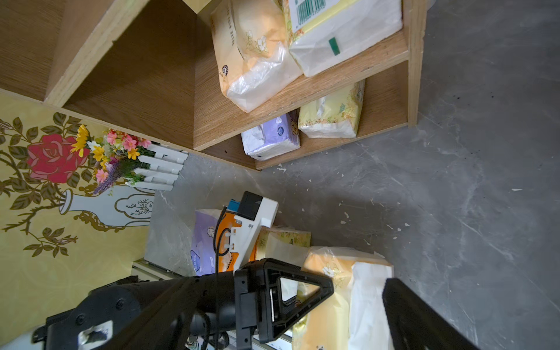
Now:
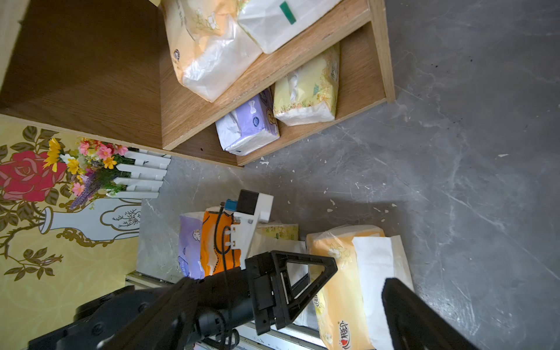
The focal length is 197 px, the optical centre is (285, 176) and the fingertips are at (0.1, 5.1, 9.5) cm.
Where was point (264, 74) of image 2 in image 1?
[302, 94]
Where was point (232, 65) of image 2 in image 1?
[274, 84]
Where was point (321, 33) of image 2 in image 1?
[360, 65]
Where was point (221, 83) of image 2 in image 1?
[260, 97]
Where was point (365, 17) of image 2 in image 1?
[404, 56]
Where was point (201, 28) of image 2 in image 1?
[251, 49]
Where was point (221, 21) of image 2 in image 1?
[271, 46]
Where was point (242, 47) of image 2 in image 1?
[286, 70]
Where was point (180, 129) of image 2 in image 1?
[213, 133]
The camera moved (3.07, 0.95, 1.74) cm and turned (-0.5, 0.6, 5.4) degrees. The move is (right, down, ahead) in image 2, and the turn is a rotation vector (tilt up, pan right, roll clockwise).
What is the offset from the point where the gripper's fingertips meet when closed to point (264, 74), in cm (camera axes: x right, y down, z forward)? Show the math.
Same point in image 1: (302, 94)
Lens distortion: small
Corrected for the turn = (302, 94) rotated by (0.5, -0.6, -5.4) degrees = (292, 91)
Parallax in x = 292 − 264 = 28 px
Pixels from centre = 292 − 285 = 7 px
Depth = (focal length × move right − pixels from centre × move ahead) / parallax = (197 × 3.07 − 7 × 1.74) / 28 = (604.79 − 12.18) / 28 = 592.61 / 28 = 21.2 cm
Right of the camera ≈ -2.3 cm
Down from the camera ≈ -10.2 cm
Offset = (right, down, depth) − fingertips = (-2.3, -10.2, 21.2) − (0.1, 5.1, 9.5) = (-2.4, -15.3, 11.7) cm
Between the fingers? no
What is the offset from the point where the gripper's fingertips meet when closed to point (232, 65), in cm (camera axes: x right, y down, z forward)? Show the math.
Same point in image 1: (274, 84)
Lens distortion: small
Corrected for the turn = (274, 84) rotated by (0.5, -0.6, -5.4) degrees = (263, 83)
Parallax in x = 263 − 232 = 31 px
Pixels from centre = 263 − 285 = -22 px
Depth = (focal length × move right − pixels from centre × move ahead) / parallax = (197 × 3.07 − (-22) × 1.74) / 31 = (604.79 − (-38.28)) / 31 = 643.07 / 31 = 20.7 cm
Right of the camera ≈ -5.7 cm
Down from the camera ≈ -10.8 cm
Offset = (right, down, depth) − fingertips = (-5.7, -10.8, 20.7) − (0.1, 5.1, 9.5) = (-5.8, -15.9, 11.2) cm
Between the fingers? no
